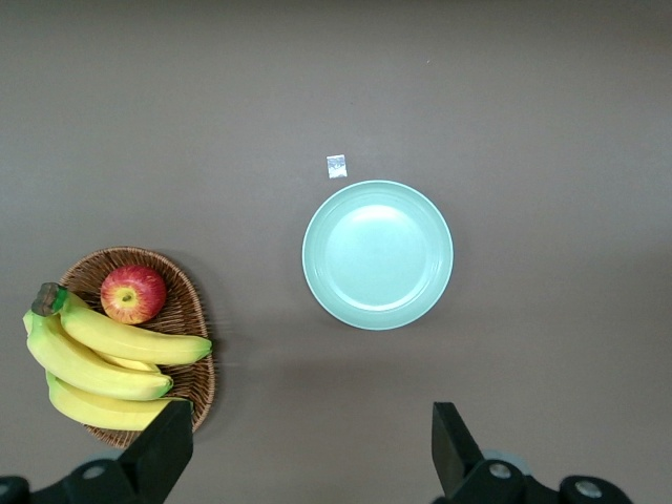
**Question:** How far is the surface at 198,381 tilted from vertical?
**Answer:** 60°.

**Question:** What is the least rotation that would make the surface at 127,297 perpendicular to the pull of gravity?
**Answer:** 15°.

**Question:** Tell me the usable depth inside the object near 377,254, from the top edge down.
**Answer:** 1.6 centimetres.

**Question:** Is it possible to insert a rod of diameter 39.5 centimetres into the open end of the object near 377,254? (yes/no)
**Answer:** No.

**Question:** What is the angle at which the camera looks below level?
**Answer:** 87°.

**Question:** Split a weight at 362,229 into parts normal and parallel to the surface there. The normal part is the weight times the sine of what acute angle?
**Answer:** 88°.

